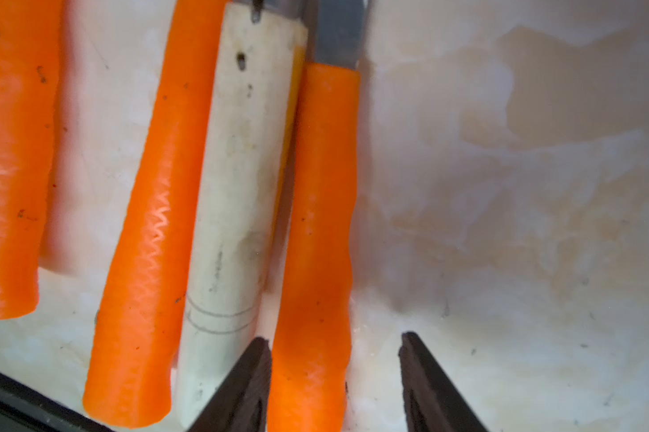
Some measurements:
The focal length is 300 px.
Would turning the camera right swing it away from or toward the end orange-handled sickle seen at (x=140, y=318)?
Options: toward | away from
away from
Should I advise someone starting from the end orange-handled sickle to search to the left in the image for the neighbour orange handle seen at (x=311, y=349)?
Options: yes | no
no
